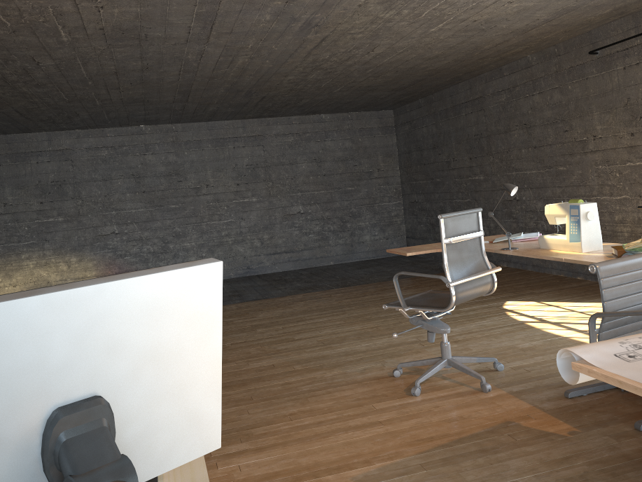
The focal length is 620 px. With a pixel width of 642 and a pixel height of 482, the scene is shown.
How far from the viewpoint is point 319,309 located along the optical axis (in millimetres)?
6447

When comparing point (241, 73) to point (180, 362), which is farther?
point (241, 73)

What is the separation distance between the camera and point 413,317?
12.7 ft

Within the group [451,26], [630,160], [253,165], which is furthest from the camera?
[253,165]

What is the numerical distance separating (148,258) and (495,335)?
6590 mm

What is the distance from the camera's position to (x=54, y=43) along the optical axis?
180 inches

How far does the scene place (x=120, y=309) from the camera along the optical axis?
870 millimetres

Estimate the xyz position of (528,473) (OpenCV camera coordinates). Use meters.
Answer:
(0.83, 0.93, 2.58)

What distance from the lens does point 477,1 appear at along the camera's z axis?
14.7 ft

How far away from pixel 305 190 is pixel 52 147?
4055 mm

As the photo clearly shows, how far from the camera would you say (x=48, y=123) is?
337 inches

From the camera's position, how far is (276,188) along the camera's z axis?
10396mm

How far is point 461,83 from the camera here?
842 cm

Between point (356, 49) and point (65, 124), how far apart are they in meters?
5.03

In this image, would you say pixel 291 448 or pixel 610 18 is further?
pixel 610 18

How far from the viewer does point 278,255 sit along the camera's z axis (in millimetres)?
10466

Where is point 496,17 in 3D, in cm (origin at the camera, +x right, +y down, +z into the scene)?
(148, -187, 501)

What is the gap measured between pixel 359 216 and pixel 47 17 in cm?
737

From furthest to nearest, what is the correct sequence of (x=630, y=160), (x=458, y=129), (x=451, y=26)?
(x=458, y=129), (x=630, y=160), (x=451, y=26)

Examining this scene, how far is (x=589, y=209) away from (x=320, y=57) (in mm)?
3400

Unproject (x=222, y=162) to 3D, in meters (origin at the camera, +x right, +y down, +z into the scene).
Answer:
(-1.63, -1.29, 10.13)

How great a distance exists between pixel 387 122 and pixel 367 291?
15.1 ft

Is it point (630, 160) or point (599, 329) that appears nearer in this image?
point (599, 329)
